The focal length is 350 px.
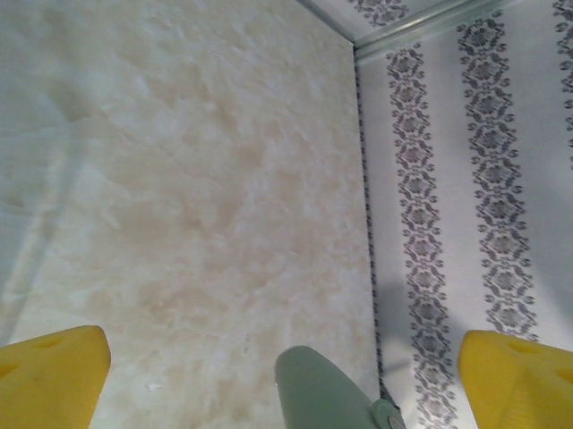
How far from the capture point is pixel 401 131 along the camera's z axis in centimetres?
69.2

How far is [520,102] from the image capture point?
0.567 meters

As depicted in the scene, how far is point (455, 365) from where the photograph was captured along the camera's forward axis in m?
0.625

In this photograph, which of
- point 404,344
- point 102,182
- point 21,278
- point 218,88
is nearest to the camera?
point 21,278

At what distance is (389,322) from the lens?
2.306 ft

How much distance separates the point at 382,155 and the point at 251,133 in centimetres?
37.5

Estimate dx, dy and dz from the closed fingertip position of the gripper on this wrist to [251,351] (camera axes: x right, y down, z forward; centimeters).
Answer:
(-3.4, 11.9, 30.7)

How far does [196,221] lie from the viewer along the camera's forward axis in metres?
0.358

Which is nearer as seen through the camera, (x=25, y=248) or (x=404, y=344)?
(x=25, y=248)

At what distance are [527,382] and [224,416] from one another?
0.357 metres

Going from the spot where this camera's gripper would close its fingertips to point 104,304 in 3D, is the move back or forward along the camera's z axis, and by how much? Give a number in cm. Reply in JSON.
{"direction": "forward", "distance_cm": 18.7}

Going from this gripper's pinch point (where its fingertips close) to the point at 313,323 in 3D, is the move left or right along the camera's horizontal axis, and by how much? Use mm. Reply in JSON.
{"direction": "right", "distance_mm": 46}

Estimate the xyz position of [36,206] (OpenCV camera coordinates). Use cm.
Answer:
(-17.6, -0.8, 25.0)

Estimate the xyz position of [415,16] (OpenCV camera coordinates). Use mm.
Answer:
(251, -373, 646)

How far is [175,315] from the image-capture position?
0.329 m

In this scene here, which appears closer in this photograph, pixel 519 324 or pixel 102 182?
pixel 102 182

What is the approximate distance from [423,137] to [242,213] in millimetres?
433

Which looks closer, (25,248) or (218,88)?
(25,248)

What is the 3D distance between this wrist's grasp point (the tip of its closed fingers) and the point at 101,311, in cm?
23.8

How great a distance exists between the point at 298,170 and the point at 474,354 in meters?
0.428

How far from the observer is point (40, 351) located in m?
0.076

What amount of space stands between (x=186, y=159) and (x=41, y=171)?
0.131 m

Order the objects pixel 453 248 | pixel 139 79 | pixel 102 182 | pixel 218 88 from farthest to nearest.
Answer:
pixel 453 248, pixel 218 88, pixel 139 79, pixel 102 182

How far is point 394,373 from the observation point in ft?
2.280

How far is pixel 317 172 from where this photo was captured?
539mm

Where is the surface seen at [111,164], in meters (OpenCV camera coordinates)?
(-0.143, -0.044, 0.295)

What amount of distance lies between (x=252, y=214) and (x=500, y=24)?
54.2 cm
